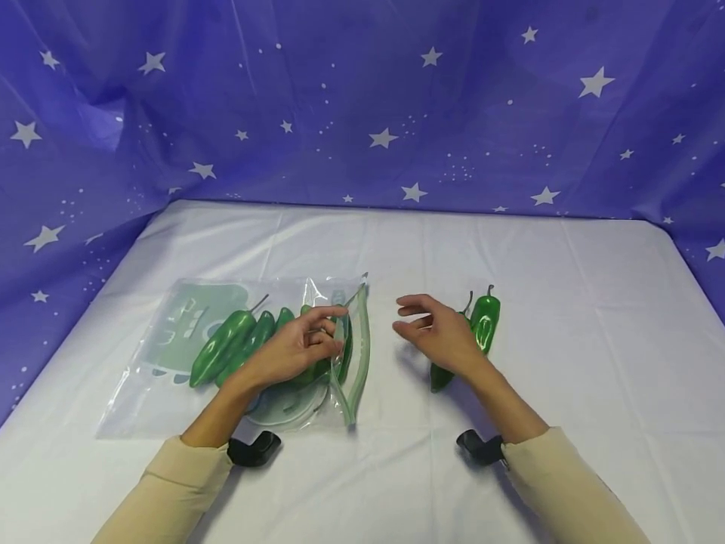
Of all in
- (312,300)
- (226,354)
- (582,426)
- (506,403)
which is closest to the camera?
(506,403)

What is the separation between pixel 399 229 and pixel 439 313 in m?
0.314

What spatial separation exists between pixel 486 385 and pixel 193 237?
1.905ft

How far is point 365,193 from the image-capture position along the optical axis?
665 millimetres

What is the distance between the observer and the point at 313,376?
475 millimetres

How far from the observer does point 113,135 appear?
50.5 centimetres

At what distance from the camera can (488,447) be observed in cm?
37.2

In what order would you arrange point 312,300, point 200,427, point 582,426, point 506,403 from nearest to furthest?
point 506,403
point 200,427
point 582,426
point 312,300

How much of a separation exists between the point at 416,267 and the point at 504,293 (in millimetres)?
158

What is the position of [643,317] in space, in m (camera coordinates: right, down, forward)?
(0.454, 0.082, 0.522)

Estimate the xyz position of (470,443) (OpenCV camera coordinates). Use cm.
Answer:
(12.1, 21.3, 38.4)

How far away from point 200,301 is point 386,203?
372mm

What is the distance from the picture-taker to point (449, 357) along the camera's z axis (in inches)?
14.39

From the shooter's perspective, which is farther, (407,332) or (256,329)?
(256,329)

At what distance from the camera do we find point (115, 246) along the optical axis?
2.130 ft

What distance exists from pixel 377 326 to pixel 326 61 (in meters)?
0.402

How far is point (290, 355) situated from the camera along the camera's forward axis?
0.406 meters

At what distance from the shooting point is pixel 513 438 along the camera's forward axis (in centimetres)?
33.0

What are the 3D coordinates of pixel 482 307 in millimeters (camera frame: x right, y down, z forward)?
(184, 61, 527)

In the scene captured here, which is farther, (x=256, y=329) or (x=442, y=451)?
(x=256, y=329)

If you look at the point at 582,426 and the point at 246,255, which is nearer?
the point at 582,426

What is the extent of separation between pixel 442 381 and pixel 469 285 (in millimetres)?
195

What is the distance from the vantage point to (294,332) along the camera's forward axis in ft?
1.399
